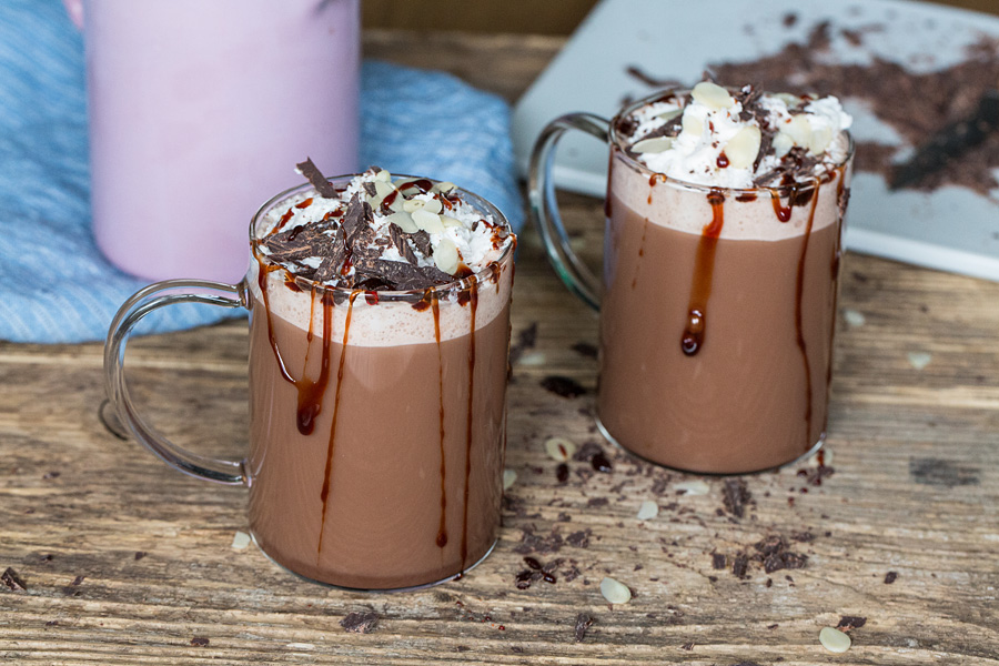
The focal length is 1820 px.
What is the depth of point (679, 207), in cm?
59.5
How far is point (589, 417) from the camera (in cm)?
67.3
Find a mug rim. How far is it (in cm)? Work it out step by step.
Location: (389, 293)
Endpoints: (251, 238), (513, 255)
Size in pixels = sqrt((513 - 251)**2 + (255 - 238)**2) = 263 px
True size ~ 7.8 cm
Distance = focal length * true size / size in pixels = 1820 * 7.8 / 263 = 54.0 cm
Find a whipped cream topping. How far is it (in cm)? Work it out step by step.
Location: (382, 233)
Endpoints: (255, 231), (513, 235)
Size in pixels = sqrt((513 - 255)**2 + (235 - 231)**2) = 258 px
True size ~ 7.7 cm
Distance = focal length * true size / size in pixels = 1820 * 7.7 / 258 = 54.3 cm
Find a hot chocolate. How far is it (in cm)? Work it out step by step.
Location: (377, 380)
Endpoints: (374, 586), (381, 173)
Size in pixels = sqrt((381 - 374)**2 + (586 - 173)**2) = 413 px
True size ~ 12.5 cm
Distance = focal length * true size / size in pixels = 1820 * 12.5 / 413 = 55.1 cm
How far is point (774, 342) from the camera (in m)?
0.616
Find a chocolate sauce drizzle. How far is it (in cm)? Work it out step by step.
Location: (470, 417)
Endpoints: (463, 573), (474, 280)
Size in pixels = sqrt((474 - 463)**2 + (573 - 280)**2) = 293 px
True size ~ 8.6 cm
Distance = focal length * true size / size in pixels = 1820 * 8.6 / 293 = 53.4 cm
